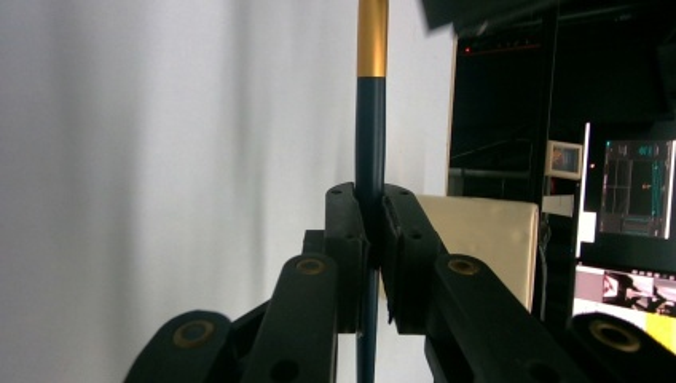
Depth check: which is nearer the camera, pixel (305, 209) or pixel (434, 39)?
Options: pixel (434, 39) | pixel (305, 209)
pixel (305, 209)
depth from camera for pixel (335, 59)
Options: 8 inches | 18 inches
8 inches
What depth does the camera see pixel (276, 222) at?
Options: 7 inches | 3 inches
7 inches
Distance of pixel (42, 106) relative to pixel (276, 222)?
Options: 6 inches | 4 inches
4 inches
